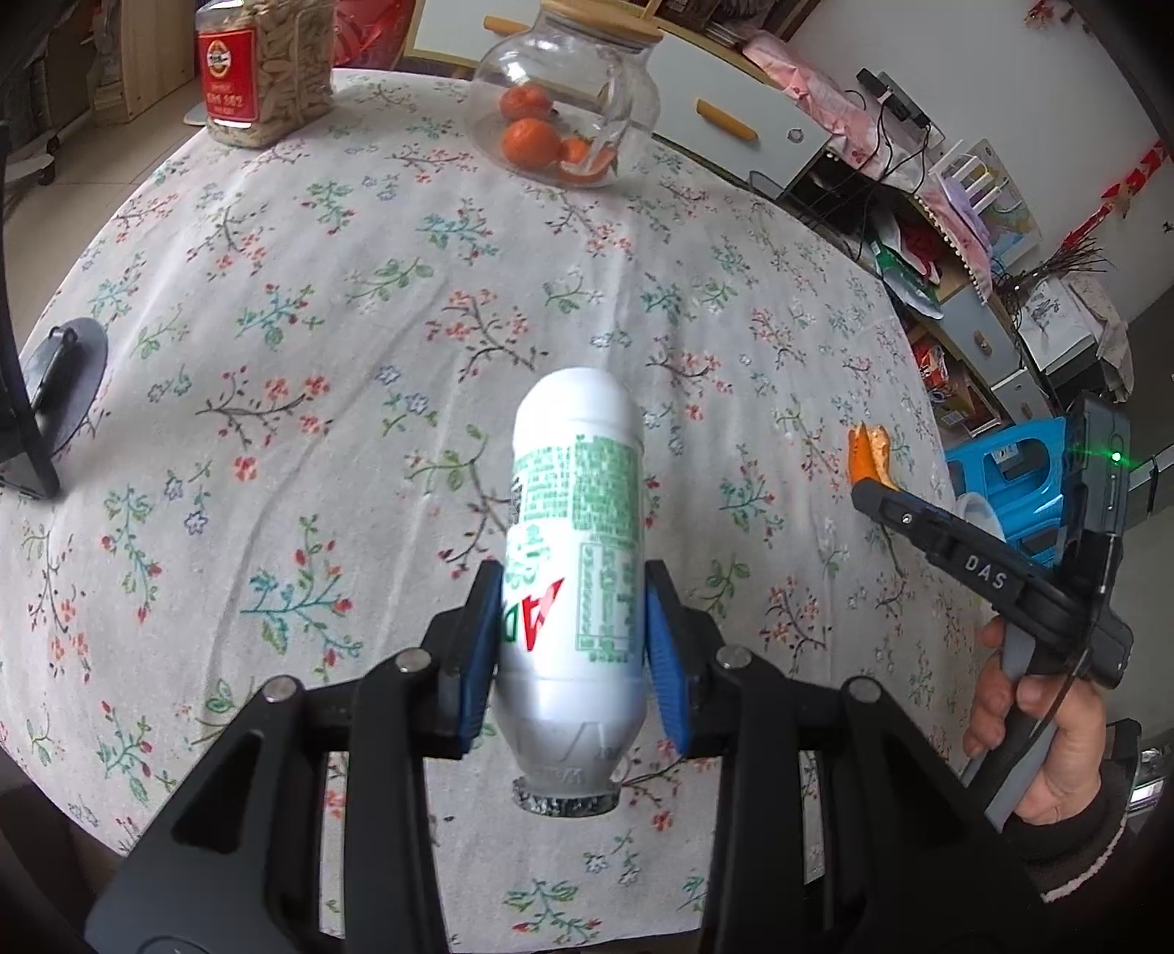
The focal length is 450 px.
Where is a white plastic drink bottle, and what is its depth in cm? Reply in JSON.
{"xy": [569, 704], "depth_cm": 8.4}
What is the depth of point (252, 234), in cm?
17.4
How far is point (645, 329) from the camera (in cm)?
23.8
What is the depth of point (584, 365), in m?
0.212
